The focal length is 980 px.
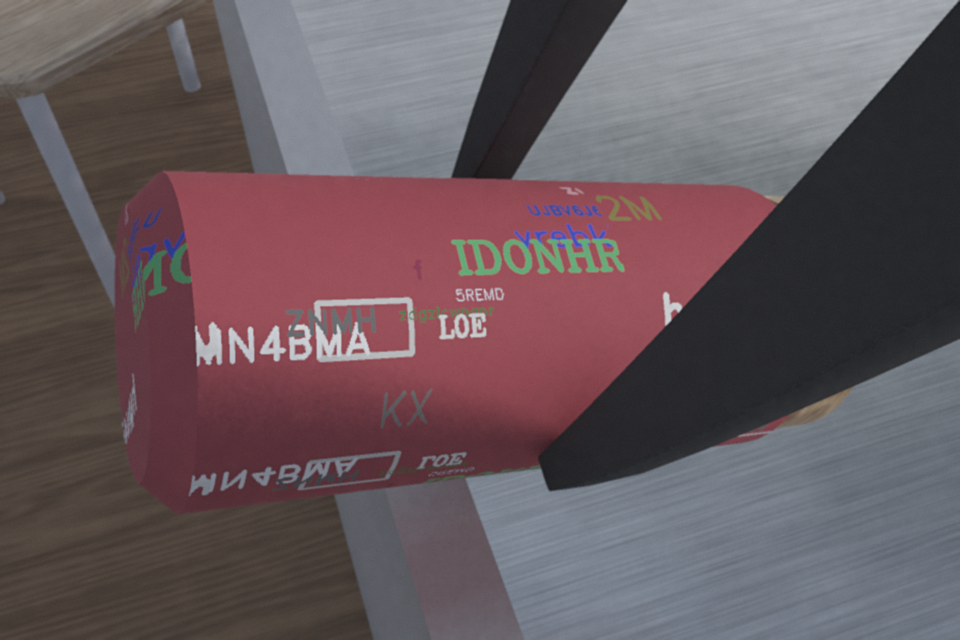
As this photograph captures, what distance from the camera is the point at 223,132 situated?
1634mm

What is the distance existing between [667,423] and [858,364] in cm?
3.7

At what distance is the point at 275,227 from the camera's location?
15.9 centimetres

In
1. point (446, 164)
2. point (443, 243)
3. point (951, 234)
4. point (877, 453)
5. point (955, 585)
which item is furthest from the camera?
point (446, 164)

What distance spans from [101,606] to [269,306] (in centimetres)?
111.8

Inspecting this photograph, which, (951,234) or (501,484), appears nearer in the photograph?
(951,234)

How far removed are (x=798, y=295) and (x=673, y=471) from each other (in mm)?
289

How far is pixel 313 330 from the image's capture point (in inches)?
6.11

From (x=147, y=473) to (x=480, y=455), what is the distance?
0.191 ft

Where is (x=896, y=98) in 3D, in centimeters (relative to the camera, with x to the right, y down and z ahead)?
(4.5, -2.4, 10.5)

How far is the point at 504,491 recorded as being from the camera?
0.394 meters

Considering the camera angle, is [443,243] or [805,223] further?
[443,243]

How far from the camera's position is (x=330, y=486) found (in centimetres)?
17.2

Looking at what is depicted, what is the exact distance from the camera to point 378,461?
0.170 metres

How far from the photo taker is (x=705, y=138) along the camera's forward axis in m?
0.523

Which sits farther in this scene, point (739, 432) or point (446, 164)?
point (446, 164)

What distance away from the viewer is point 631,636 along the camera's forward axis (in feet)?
1.176

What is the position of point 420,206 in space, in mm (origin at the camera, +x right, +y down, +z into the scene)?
(-11, -20, 174)

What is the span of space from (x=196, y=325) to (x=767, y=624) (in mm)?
284

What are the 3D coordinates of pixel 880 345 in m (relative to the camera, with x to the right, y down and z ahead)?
(0.046, 0.003, 0.112)

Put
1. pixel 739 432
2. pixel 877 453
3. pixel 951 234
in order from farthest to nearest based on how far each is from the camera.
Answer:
pixel 877 453, pixel 739 432, pixel 951 234

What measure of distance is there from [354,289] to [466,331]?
21 millimetres

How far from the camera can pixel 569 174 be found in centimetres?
50.5
